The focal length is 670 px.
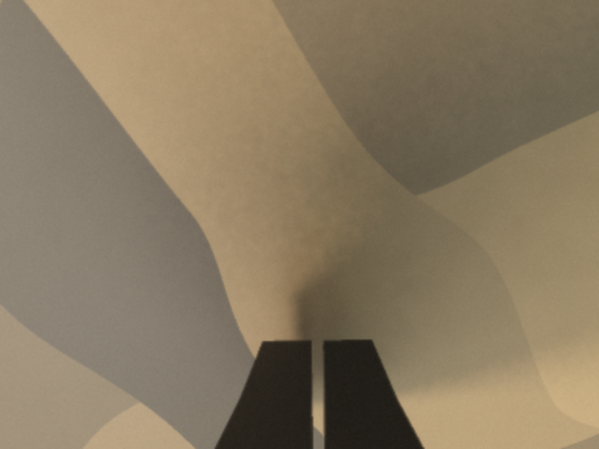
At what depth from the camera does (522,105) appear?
0.243ft

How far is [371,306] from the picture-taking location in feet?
0.282

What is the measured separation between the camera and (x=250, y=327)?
0.086 m

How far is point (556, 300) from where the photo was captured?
0.088m

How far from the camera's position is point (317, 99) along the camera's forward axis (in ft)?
0.235

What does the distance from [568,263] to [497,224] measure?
1.2 cm

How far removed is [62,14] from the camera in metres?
0.065

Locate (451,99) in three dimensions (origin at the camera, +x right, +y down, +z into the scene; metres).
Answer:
(0.017, -0.014, 0.073)

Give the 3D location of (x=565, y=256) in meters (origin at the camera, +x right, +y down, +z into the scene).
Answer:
(0.034, 0.004, 0.085)

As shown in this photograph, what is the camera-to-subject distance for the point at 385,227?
0.080 meters

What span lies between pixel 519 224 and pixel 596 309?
19 mm

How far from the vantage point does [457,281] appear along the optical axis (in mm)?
85

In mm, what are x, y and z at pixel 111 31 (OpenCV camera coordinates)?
(-19, -19, 66)

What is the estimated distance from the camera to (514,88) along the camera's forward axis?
0.073m
